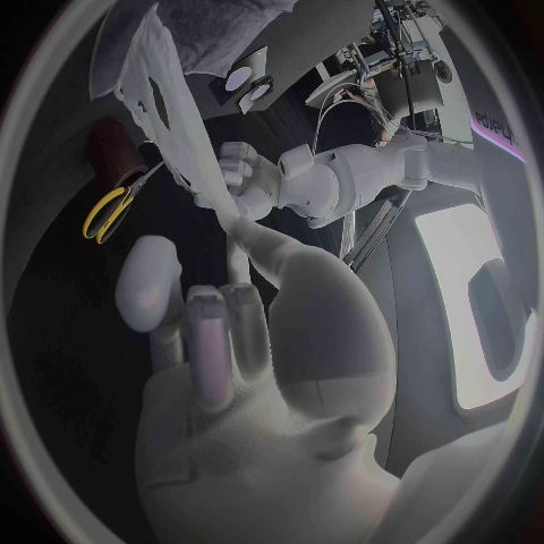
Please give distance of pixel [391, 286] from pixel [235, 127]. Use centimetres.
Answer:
~191.4 centimetres.
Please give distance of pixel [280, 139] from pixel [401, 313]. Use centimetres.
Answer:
~181.4 centimetres.
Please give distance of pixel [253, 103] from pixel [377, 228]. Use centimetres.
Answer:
~73.8 centimetres.
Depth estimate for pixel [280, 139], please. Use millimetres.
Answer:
~1271 millimetres.
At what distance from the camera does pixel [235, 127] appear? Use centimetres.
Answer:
~93.0 centimetres.
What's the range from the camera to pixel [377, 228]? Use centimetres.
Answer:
~64.0 centimetres.
